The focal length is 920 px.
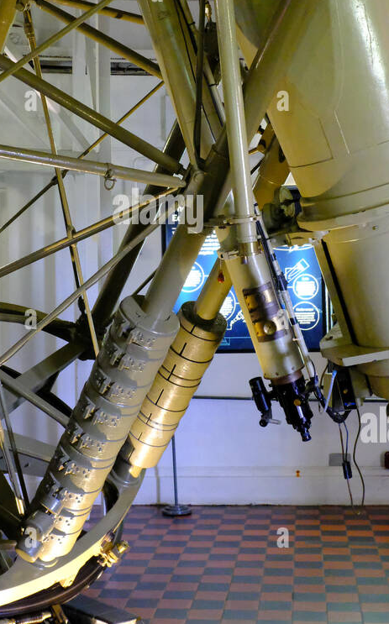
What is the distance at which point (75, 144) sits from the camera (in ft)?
27.8

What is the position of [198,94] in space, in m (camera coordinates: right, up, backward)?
(0.02, 0.90, -3.79)

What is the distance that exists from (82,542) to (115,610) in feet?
4.21

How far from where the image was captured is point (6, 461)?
4432 mm

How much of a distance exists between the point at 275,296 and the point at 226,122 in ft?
2.28

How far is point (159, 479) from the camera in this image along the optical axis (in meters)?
9.55

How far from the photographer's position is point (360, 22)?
3.47 metres

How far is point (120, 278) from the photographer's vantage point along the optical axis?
5661mm

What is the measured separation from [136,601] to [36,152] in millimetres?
3992

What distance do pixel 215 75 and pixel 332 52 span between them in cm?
84

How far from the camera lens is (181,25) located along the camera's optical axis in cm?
384

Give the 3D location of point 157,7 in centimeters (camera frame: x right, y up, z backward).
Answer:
(-15, 127, -378)

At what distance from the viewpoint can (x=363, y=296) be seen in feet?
12.0

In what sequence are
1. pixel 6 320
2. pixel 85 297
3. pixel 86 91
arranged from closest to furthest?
pixel 85 297 < pixel 6 320 < pixel 86 91

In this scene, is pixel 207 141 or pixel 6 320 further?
pixel 6 320

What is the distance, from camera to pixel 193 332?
15.2 feet

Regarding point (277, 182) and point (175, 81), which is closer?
point (175, 81)

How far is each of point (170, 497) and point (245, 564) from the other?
85.0 inches

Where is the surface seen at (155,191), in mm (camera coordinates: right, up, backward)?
(-168, 527, -3994)

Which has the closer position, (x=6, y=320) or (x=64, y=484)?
(x=64, y=484)

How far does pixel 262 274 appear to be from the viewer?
355 cm

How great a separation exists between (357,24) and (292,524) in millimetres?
6116

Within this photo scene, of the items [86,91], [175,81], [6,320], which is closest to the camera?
[175,81]
